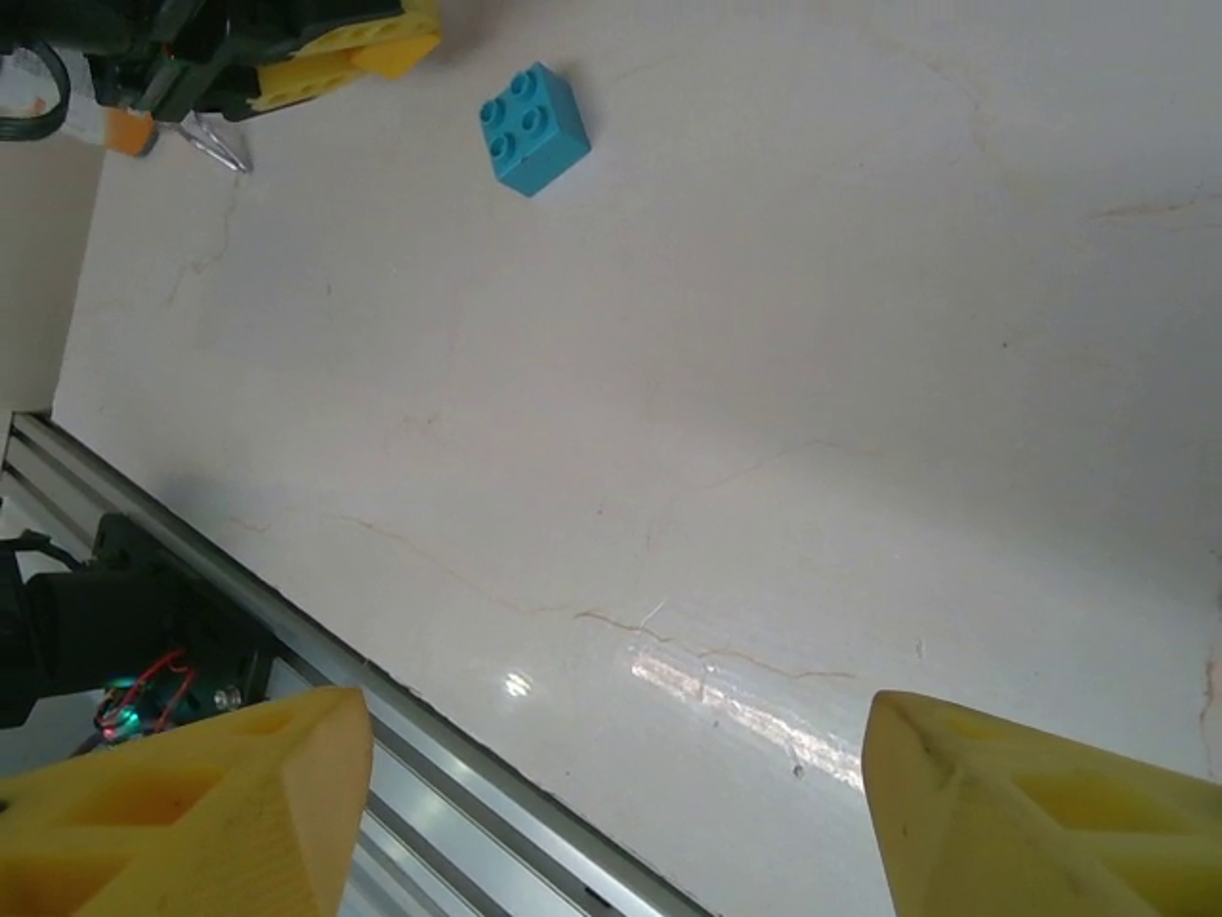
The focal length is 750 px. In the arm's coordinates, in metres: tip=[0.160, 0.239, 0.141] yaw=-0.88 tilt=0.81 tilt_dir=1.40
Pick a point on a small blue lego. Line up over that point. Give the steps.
Small blue lego: at (533, 128)
Going straight down, the gripper lands at: (893, 632)
Gap right in the picture ≈ -0.107 m
Gap up in the picture ≈ 0.166 m
Picture right, in the arm's axes = (cos(yaw), sin(yaw)) = (cos(-0.88), sin(-0.88)) = (0.637, -0.771)
Picture up, in the arm's axes = (-sin(yaw), cos(yaw)) = (0.771, 0.637)
Move = gap right × picture right + gap up × picture up = -0.107 × (0.637, -0.771) + 0.166 × (0.771, 0.637) = (0.060, 0.188) m
New position = tip + move = (0.160, 0.239) + (0.060, 0.188) = (0.220, 0.427) m
Length of the move = √(0.060² + 0.188²) = 0.197 m
Lined up already (within 0.02 m)? 0.197 ≥ 0.02, so no
